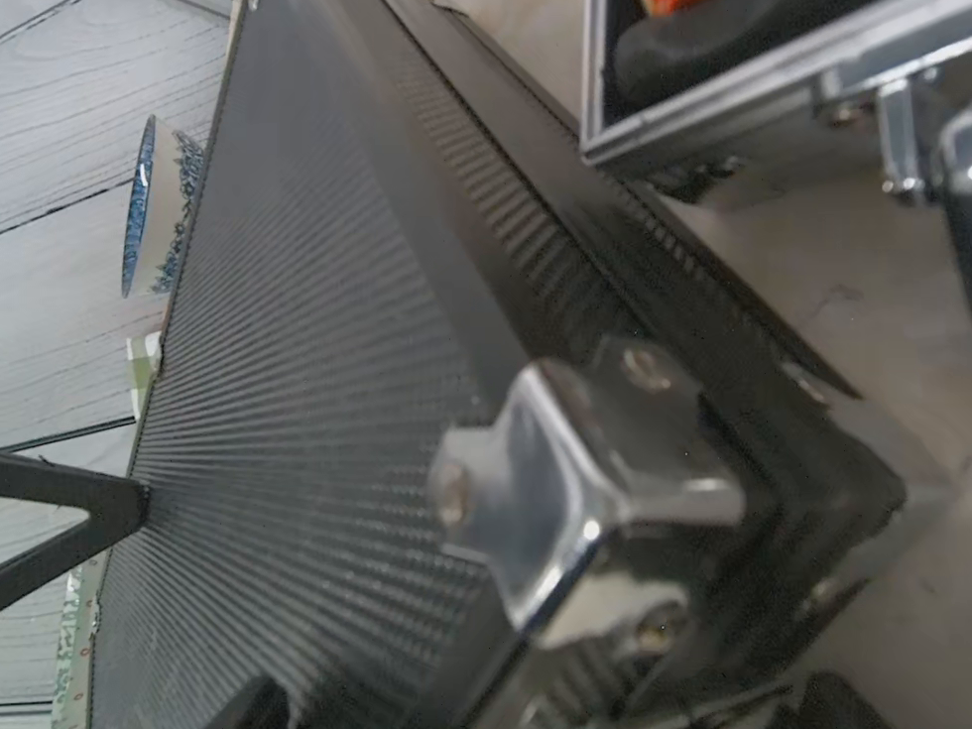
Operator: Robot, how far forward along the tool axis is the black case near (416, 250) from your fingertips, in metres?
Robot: 0.018 m.
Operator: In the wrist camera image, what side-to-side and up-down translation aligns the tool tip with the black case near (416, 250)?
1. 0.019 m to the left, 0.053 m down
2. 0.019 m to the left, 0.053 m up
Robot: 2.
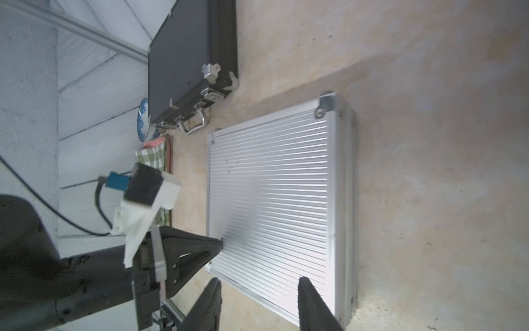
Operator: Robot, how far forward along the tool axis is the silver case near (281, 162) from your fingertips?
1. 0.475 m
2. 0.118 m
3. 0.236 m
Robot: 2.
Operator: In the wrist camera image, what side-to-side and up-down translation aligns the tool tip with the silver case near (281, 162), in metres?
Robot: 0.020 m to the right, 0.008 m up.
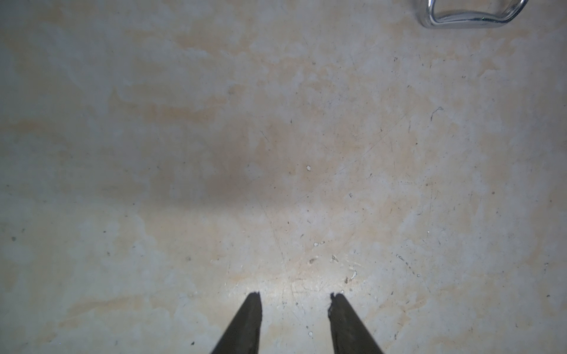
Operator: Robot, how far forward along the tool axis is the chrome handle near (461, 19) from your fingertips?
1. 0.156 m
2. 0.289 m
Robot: 1.
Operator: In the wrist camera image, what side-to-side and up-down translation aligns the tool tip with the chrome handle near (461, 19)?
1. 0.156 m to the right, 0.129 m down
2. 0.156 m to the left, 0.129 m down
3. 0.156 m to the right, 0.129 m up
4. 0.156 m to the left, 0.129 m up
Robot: 3.
